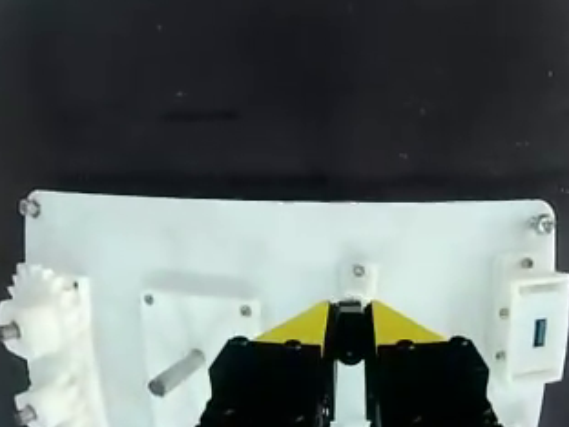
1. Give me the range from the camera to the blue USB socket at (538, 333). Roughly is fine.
about 13cm
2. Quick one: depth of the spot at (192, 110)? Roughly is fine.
about 19cm
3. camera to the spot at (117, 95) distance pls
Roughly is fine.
about 20cm
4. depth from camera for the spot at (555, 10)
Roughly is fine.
about 15cm
